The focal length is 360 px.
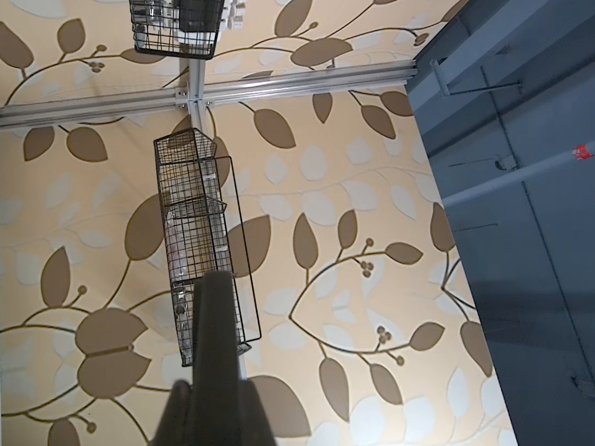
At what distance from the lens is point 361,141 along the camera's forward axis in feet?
2.89

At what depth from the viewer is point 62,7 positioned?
448 mm

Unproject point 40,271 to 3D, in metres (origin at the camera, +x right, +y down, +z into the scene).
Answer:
(-0.508, 0.094, 0.614)

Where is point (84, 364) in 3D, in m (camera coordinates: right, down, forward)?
(-0.403, 0.253, 0.614)

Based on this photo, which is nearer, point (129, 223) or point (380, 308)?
point (129, 223)

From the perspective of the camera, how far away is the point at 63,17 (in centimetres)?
46.6

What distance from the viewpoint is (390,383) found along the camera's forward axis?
78.7 cm

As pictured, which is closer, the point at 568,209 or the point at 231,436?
the point at 231,436

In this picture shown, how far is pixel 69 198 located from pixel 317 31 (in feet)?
1.96

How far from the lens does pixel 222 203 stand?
2.339ft

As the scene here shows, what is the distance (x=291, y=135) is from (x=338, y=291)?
0.34 meters

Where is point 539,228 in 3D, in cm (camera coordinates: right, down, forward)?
(171.0, 1.5, 311.5)

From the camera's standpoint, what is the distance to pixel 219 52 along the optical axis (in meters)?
0.66

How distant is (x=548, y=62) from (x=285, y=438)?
10.232 ft

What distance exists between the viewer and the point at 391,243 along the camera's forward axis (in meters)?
0.85

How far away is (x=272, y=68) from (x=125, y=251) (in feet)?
1.60

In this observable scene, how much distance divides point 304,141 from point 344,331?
392 millimetres

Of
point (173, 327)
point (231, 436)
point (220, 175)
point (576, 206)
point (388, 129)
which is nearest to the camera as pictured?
point (231, 436)

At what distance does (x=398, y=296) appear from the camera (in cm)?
83.0

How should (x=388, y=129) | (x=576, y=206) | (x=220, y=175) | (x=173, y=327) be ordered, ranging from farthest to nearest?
(x=576, y=206), (x=388, y=129), (x=220, y=175), (x=173, y=327)

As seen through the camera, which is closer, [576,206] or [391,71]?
[391,71]

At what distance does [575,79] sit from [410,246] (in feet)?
8.54

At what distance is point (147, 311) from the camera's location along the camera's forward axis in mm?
667
